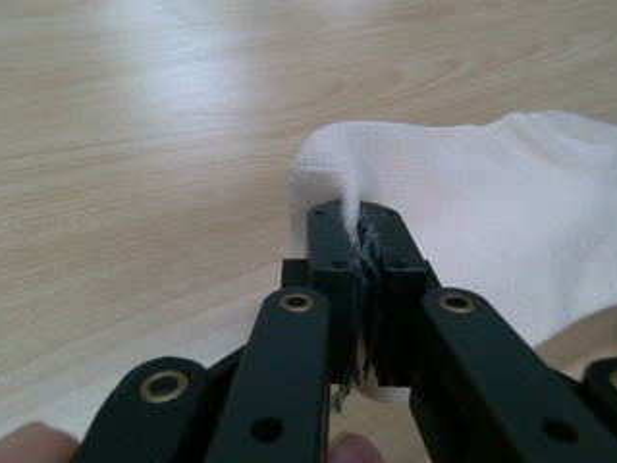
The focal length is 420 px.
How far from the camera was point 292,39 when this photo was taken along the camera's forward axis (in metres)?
0.266

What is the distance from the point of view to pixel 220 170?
195mm

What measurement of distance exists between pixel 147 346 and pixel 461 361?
11.8cm

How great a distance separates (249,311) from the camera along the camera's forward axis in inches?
6.22

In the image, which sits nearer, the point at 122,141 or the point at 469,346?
the point at 469,346

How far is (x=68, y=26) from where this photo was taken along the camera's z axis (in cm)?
24.0

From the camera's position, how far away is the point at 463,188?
0.133 meters

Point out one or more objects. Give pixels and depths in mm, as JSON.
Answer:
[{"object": "fabric", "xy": [515, 222], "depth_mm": 127}]

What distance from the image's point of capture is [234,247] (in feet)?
0.567

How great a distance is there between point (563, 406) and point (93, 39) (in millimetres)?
274

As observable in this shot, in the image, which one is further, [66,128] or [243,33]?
[243,33]

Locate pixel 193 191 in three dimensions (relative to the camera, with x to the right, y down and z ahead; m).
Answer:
(-0.051, -0.018, 0.186)

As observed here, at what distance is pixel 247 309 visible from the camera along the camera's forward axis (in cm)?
15.9

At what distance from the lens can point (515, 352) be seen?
60 mm

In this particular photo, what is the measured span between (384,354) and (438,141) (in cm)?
8.3

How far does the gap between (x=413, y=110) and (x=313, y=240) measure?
179 mm

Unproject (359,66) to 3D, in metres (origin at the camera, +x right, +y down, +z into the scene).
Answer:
(0.032, -0.103, 0.260)

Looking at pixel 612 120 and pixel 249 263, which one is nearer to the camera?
pixel 249 263
